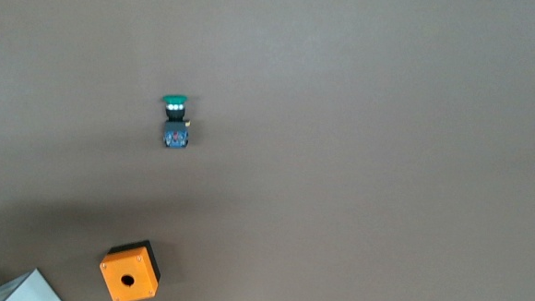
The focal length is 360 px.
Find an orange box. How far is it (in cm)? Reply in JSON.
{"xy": [130, 270], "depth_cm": 58.3}
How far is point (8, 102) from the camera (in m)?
0.552
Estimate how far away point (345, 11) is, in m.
0.530
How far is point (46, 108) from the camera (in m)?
0.557
